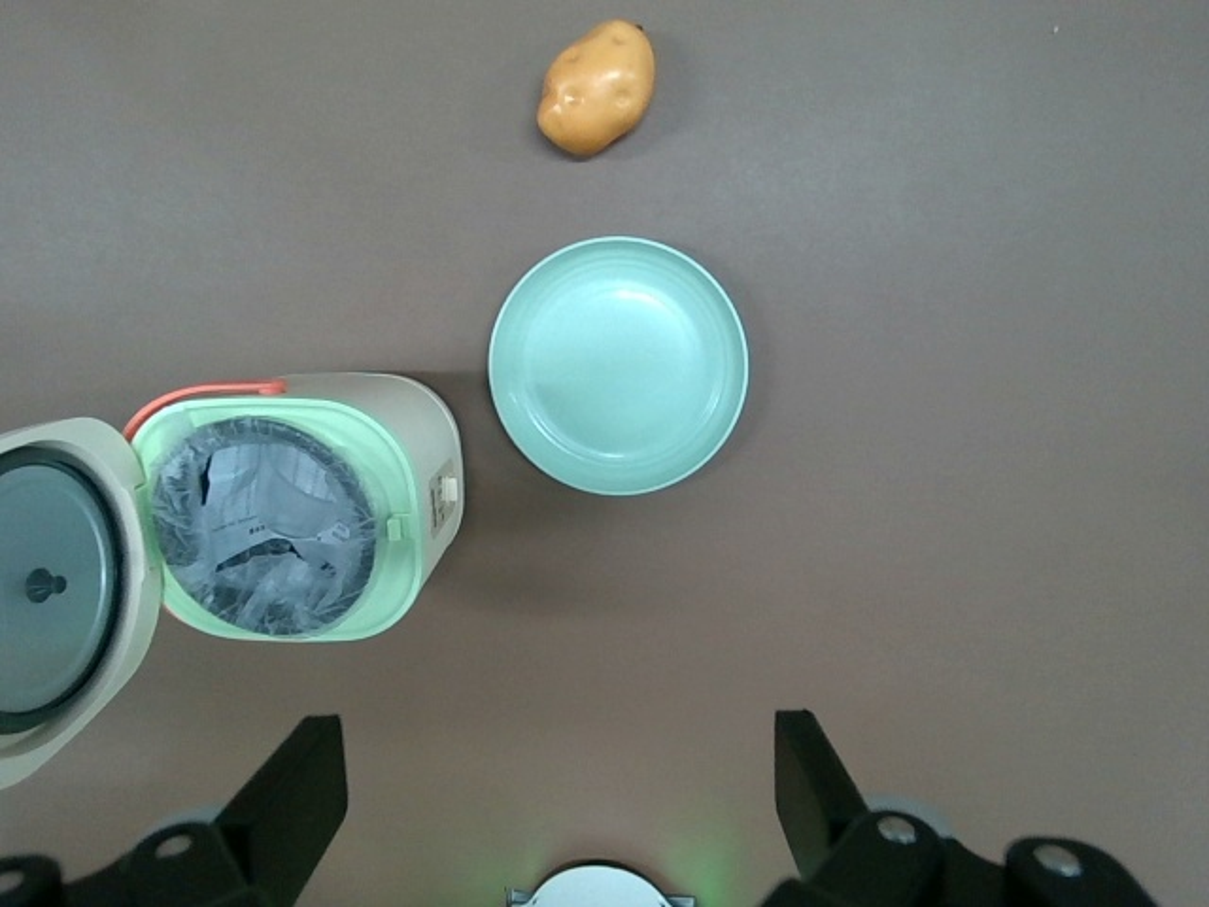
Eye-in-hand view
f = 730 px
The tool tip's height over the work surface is 444 millimetres.
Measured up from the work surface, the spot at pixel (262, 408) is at 170 millimetres.
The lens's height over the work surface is 581 millimetres.
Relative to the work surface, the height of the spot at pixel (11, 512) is 255 millimetres.
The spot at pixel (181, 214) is 0 millimetres above the work surface.
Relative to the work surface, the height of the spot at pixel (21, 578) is 258 millimetres.
